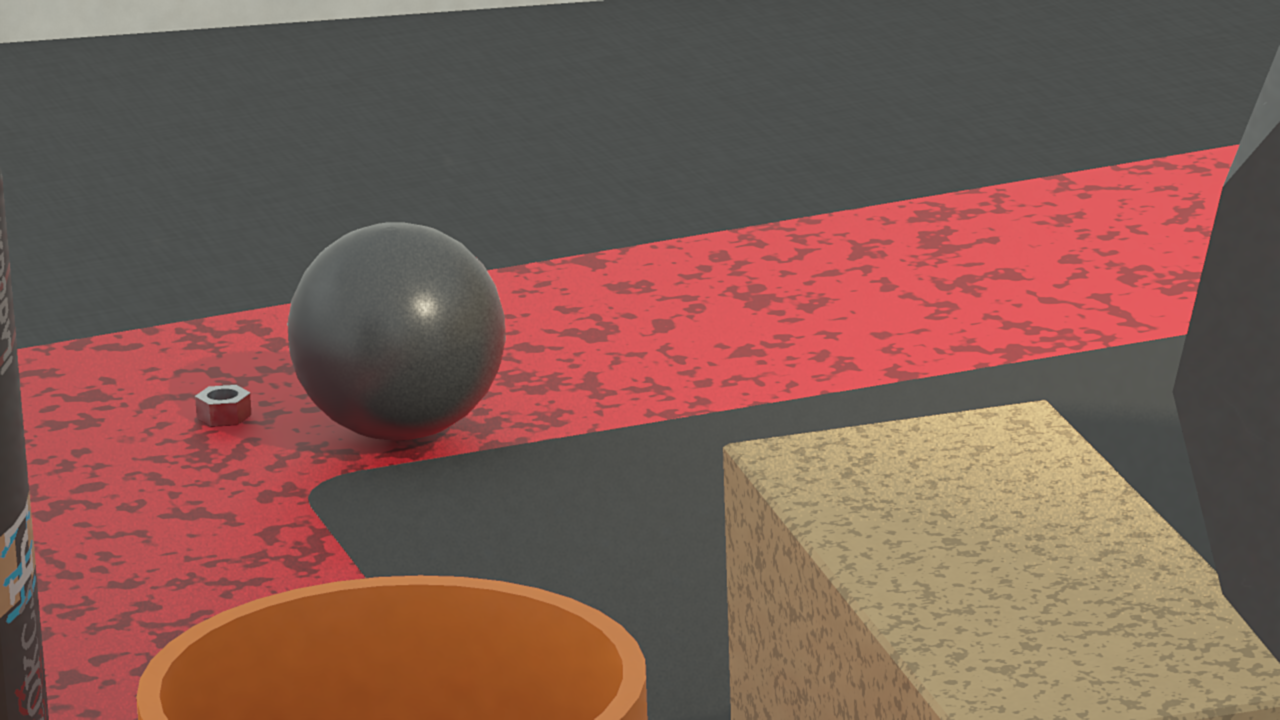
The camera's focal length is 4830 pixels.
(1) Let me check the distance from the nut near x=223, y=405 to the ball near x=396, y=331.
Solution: 5.2 centimeters.
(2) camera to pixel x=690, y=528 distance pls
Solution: 91.3 centimeters.
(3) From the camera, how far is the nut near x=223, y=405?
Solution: 96.8 centimeters.
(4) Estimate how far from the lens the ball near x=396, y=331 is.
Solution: 93.3 centimeters.
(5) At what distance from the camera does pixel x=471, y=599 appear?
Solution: 66.8 centimeters.
